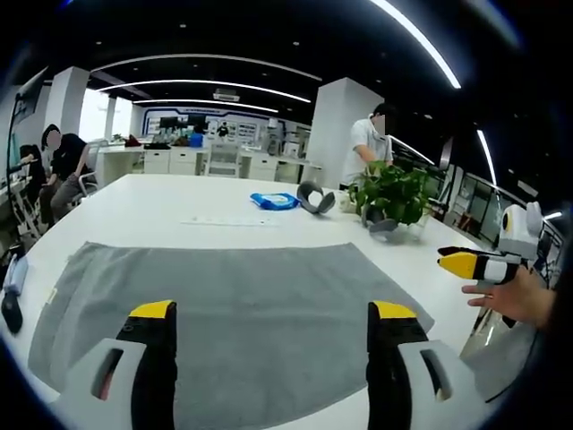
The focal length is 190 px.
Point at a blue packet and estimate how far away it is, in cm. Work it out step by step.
Pixel: (281, 201)
Opposite edges: (252, 201), (298, 201)
Size in pixels = 298 - 252 = 46 px
Physical size: about 18.0 cm
Distance = focal length * physical size / size in pixels = 190 * 18.0 / 46 = 74.3 cm
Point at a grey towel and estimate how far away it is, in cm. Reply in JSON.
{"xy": [271, 320], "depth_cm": 24.6}
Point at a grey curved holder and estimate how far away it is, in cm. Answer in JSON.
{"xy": [307, 187], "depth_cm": 79.4}
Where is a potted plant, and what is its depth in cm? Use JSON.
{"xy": [390, 193], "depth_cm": 63.6}
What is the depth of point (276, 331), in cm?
22.7
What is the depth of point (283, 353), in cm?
19.5
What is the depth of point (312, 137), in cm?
387.6
